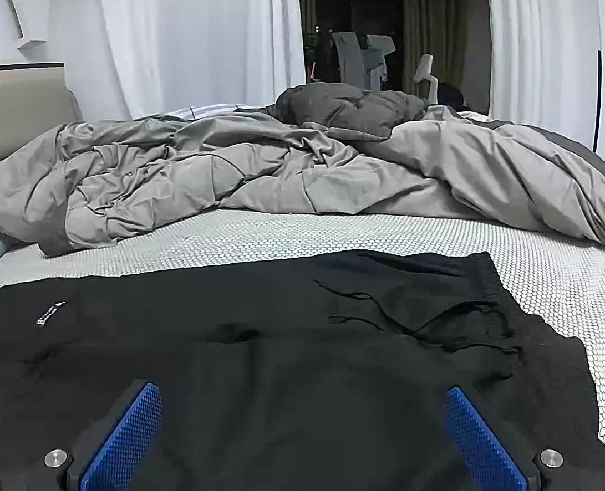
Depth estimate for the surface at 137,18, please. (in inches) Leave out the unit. 60.5
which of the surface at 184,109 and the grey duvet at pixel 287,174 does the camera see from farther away surface at 184,109
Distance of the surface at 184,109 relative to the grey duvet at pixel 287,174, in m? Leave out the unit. 1.254
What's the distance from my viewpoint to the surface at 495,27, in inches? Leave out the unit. 64.6
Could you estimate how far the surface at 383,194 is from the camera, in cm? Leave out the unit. 75.7
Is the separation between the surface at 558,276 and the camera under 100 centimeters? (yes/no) Yes.
